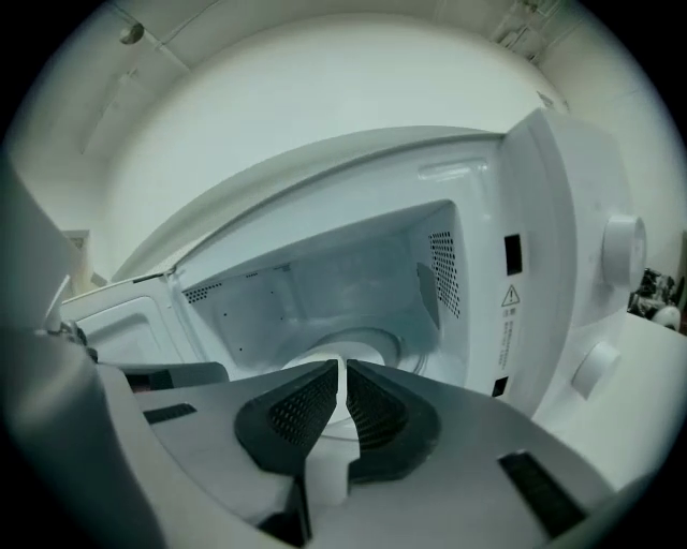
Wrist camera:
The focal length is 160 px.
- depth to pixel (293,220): 3.7 inches.
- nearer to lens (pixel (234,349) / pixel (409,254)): Pixel (234,349).
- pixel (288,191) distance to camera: 3.5 inches.
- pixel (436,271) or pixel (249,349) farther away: Pixel (249,349).
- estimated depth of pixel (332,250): 14.4 inches.
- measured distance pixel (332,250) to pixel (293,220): 10.8 inches.
